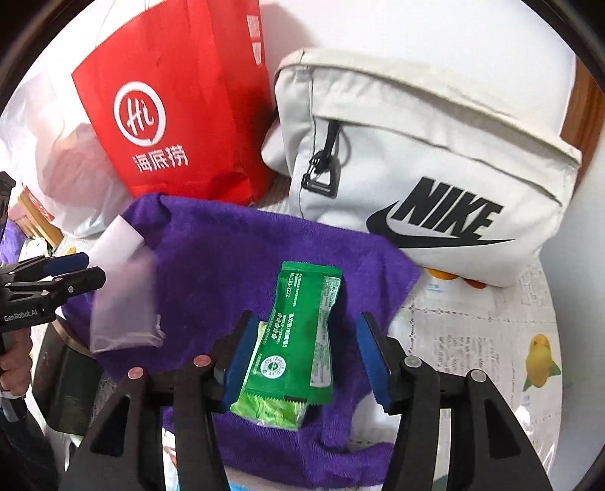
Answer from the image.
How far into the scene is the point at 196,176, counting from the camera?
23.8cm
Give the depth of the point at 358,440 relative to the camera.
13.3cm
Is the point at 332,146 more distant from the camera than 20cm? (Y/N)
N
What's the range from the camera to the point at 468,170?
13.9cm
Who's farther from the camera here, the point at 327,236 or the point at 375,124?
the point at 327,236
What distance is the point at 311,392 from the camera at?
12.5cm
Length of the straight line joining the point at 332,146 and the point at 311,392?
17.9cm
